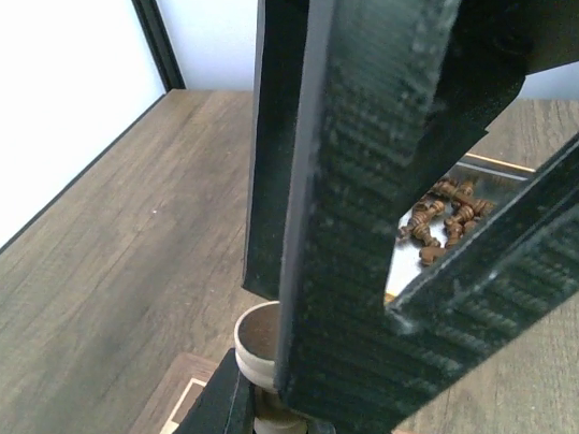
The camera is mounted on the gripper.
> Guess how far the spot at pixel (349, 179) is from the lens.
The depth is 4.1 cm.
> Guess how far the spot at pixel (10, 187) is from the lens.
The depth is 55.4 cm.
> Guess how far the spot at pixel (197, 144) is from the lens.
The depth is 61.9 cm.
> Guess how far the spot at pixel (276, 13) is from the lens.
The depth is 8.8 cm.
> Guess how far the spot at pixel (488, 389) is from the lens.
The depth is 30.6 cm.
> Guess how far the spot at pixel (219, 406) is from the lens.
The depth is 6.4 cm.
